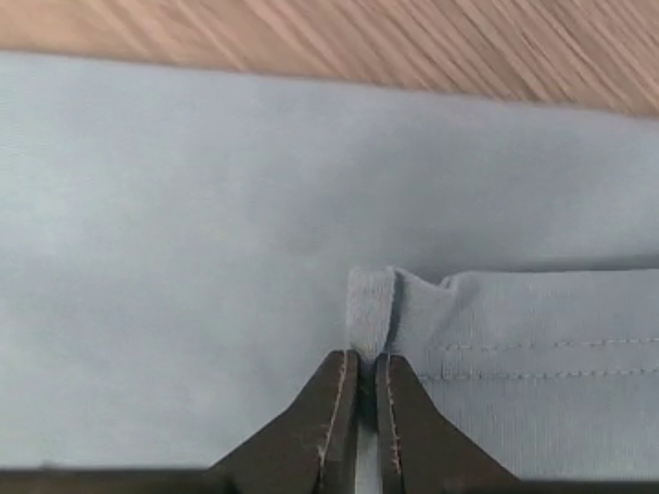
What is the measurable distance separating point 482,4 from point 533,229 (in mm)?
53

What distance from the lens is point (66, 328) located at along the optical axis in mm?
171

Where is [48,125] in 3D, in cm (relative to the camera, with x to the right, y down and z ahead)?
(-6.3, -2.7, 16.7)

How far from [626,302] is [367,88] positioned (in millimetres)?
79

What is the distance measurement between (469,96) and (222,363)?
3.37 inches

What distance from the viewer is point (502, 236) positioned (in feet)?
0.548

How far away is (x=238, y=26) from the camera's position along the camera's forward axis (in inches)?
6.58

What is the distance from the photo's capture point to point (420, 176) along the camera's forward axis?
0.546 feet

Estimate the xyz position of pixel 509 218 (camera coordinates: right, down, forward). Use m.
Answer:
(0.042, -0.007, 0.166)

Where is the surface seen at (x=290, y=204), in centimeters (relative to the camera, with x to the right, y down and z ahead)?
(-0.9, -1.0, 16.7)

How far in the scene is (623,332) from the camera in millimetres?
166

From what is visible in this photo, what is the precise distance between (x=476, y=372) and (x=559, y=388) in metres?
0.020

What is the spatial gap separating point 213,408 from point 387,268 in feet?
0.176

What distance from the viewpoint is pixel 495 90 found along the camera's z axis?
0.550ft

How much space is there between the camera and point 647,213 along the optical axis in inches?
6.48

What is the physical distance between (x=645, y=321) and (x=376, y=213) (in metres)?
0.069

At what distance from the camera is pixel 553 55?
16.7 centimetres

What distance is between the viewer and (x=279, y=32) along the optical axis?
0.167 meters
